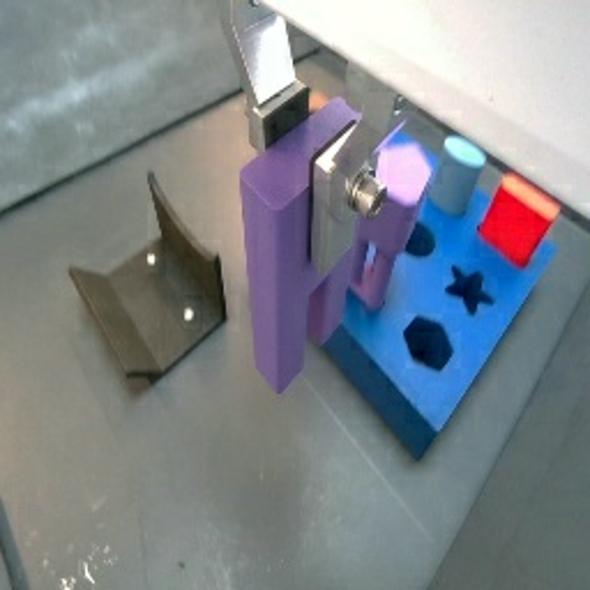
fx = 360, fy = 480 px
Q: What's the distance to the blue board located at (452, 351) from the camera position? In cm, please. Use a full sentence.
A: By my estimate, the blue board located at (452, 351) is 31.0 centimeters from the camera.
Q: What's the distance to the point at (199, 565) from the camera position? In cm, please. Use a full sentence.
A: By my estimate, the point at (199, 565) is 27.2 centimeters from the camera.
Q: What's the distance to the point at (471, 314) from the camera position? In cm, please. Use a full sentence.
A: By my estimate, the point at (471, 314) is 32.9 centimeters from the camera.
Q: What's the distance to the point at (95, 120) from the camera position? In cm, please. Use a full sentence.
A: By my estimate, the point at (95, 120) is 48.3 centimeters from the camera.
